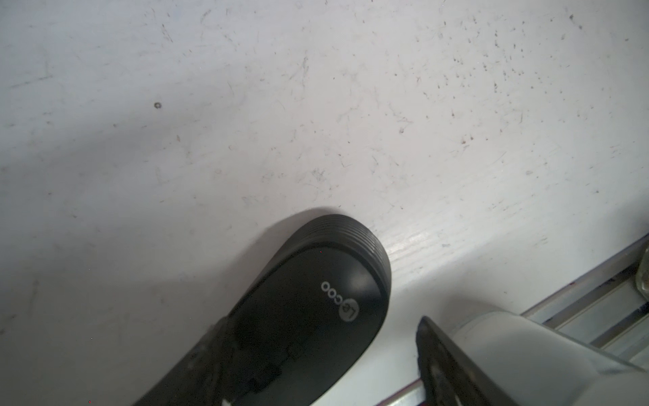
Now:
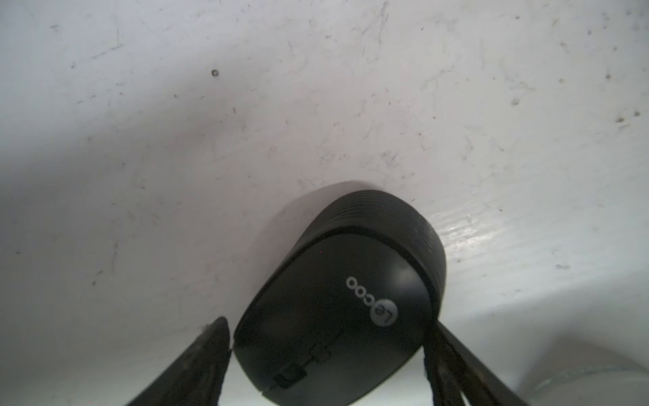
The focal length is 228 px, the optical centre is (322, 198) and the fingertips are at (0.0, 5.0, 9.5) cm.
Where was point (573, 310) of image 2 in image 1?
[456, 276]
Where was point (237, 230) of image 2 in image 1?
[185, 249]
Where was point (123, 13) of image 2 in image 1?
[53, 47]
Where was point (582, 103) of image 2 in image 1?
[441, 132]
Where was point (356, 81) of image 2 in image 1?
[287, 114]
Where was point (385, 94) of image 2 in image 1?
[311, 125]
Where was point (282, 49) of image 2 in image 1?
[222, 88]
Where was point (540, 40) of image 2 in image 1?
[411, 90]
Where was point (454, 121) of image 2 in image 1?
[363, 145]
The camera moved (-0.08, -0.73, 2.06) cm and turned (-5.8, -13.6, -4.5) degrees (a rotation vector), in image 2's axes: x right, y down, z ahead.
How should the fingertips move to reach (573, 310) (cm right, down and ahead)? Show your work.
In image 1: (456, 276)
Lens distortion: small
With the camera's turn undone = (456, 276) rotated by (5.8, 13.6, 4.5) degrees = (528, 277)
Parallax in x = 528 - 573 = -45 px
Pixels from centre = 528 - 322 = 206 px
Depth = (focal length × move right - pixels from centre × move ahead) / parallax = (228 × (-0.08) - 206 × 2.06) / (-45) = (-18.24 - 424.36) / (-45) = -442.6 / (-45) = 9.8 cm
Right of the camera ≈ 10.8 cm
Down from the camera ≈ 4.5 cm
From the fingertips = (right, down, depth) - fingertips = (10.8, 4.5, 9.8) - (0.0, 5.0, 9.5) = (10.8, -0.5, 0.3) cm
Between the fingers? no
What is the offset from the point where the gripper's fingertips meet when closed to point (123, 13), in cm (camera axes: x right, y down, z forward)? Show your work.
In image 1: (53, 47)
Lens distortion: small
With the camera's turn undone = (53, 47) rotated by (5.8, 13.6, 4.5) degrees = (154, 31)
Parallax in x = 154 - 123 = 31 px
Pixels from centre = 154 - 322 = -168 px
Depth = (focal length × move right - pixels from centre × move ahead) / parallax = (228 × (-0.08) - (-168) × 2.06) / 31 = (-18.24 - (-346.08)) / 31 = 327.84 / 31 = 10.6 cm
Right of the camera ≈ -9.3 cm
Down from the camera ≈ -8.1 cm
From the fingertips = (right, down, depth) - fingertips = (-9.3, -8.1, 10.6) - (0.0, 5.0, 9.5) = (-9.3, -13.1, 1.1) cm
Between the fingers? no
